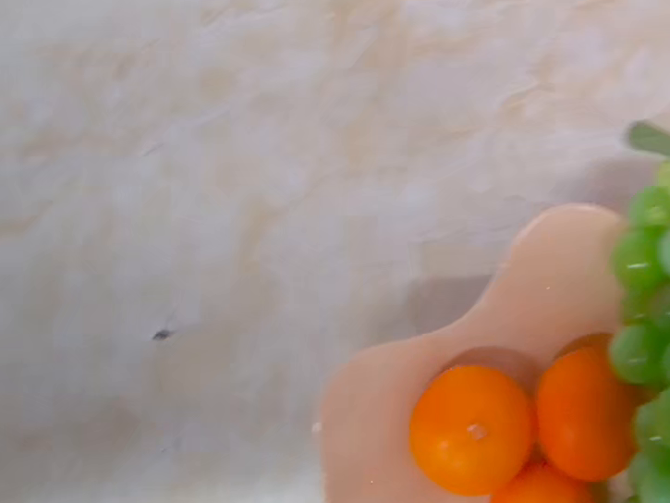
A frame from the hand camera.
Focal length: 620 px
Please compare the surface at (432, 375) and the surface at (446, 97) and say which is nearer to the camera.
The surface at (432, 375)
Please compare the surface at (665, 131) and the surface at (124, 23) and say which is nearer to the camera.
The surface at (665, 131)
Please compare the surface at (439, 141) and the surface at (138, 107) and say which is nearer to the camera.
The surface at (439, 141)
Range to the surface at (359, 295)?
32.4 cm
Taking depth into account, what's the distance between the surface at (665, 131) and the surface at (138, 107)?
32.5 cm
